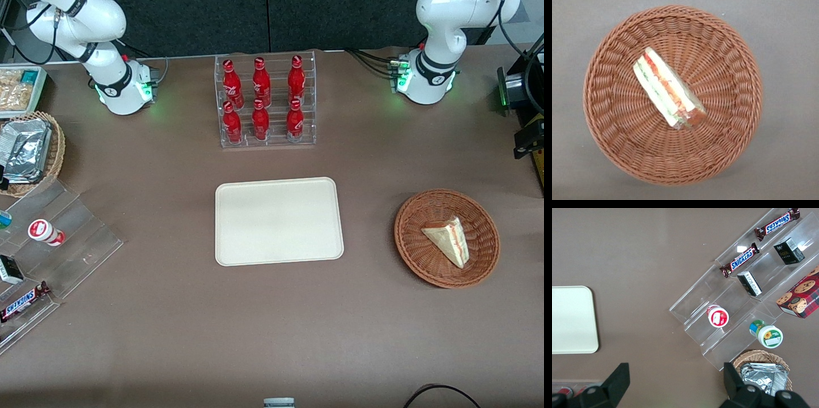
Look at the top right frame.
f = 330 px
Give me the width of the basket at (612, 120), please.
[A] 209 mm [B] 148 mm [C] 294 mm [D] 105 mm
C
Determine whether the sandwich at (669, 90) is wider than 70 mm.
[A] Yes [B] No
B
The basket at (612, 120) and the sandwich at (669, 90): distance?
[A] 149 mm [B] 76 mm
A
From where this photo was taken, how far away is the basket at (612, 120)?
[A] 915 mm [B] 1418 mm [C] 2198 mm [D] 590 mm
D
